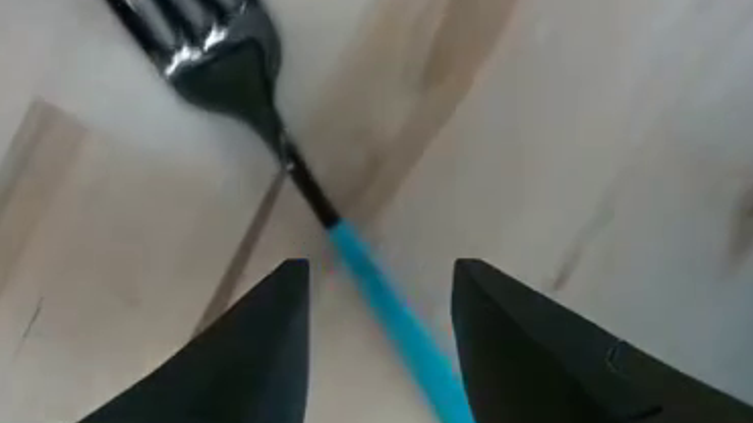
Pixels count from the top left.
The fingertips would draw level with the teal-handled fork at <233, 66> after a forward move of 22 mm.
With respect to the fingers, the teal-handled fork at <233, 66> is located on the left.
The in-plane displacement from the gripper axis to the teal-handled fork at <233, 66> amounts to 29 mm left and 34 mm up.
